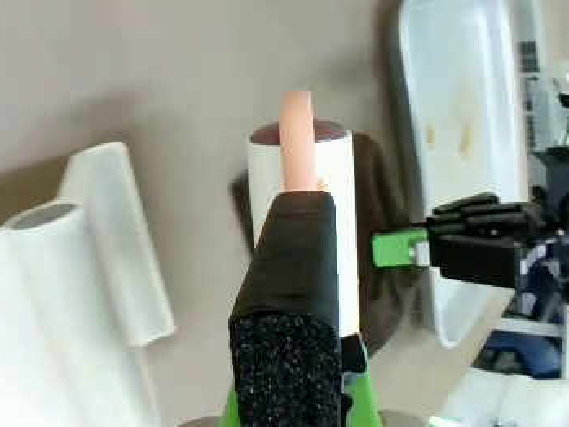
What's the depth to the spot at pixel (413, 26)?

~539 millimetres

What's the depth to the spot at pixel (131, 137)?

~295 millimetres

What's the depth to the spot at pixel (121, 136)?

~290 millimetres

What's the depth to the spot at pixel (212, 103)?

~341 millimetres

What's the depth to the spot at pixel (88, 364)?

~183 millimetres

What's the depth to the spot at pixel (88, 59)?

~270 millimetres

